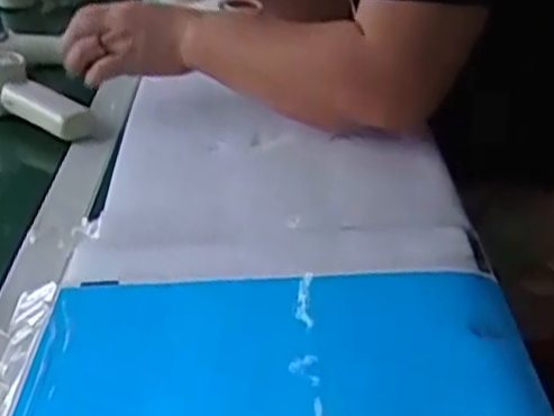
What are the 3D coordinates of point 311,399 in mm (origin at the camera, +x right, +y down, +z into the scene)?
(24, 131, 560)

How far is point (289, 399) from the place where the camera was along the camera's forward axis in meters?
0.560

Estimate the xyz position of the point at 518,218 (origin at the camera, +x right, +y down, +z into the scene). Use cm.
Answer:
(27.6, 1.2, 92.6)

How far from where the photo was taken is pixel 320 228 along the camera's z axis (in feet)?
2.074

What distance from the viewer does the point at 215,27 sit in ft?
2.606

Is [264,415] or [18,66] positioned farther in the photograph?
[18,66]

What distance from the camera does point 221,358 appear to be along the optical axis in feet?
1.824

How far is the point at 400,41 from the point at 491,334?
11.75 inches

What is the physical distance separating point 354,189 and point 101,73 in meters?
0.293

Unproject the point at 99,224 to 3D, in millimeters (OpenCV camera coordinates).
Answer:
(-133, 12, 625)

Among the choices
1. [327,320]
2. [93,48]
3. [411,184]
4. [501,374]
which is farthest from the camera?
[93,48]

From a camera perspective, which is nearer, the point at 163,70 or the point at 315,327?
the point at 315,327

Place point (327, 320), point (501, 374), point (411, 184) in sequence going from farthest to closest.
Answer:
point (411, 184)
point (327, 320)
point (501, 374)

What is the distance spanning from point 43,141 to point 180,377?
339mm

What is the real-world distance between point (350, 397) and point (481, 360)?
10.8cm

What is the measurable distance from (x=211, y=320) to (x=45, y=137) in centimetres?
34.1

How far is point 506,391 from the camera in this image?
1.530ft

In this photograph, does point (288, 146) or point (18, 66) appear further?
point (18, 66)

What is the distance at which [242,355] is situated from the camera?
55.3 centimetres

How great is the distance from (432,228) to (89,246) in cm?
25.1

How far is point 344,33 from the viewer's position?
677 millimetres

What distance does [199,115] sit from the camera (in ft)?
2.660

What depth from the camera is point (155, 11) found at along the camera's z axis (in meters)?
0.766
